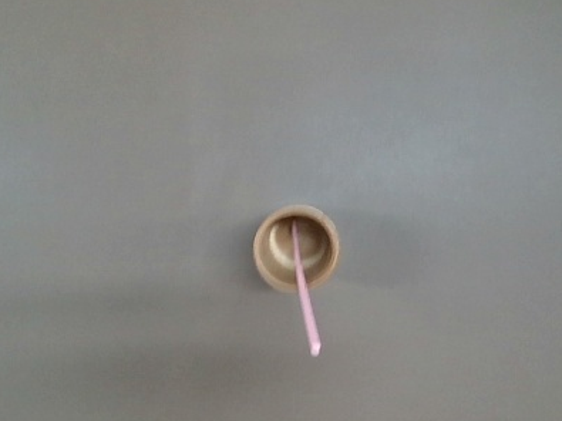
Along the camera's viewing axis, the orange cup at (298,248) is 0.571 m out.
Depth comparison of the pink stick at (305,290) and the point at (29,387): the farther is the point at (29,387).
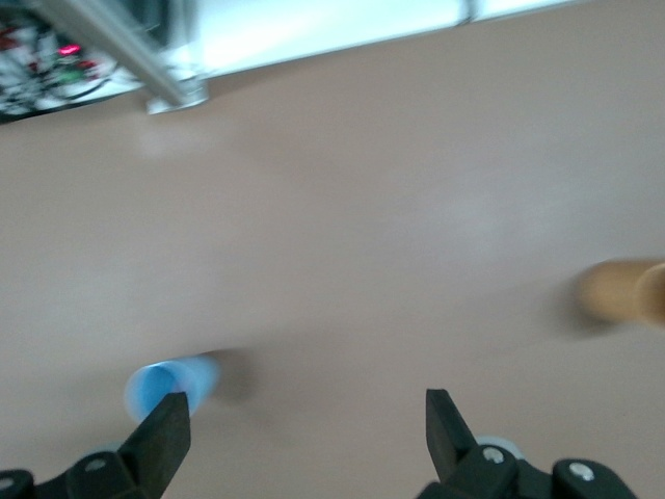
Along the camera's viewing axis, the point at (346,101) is 0.588 m out.
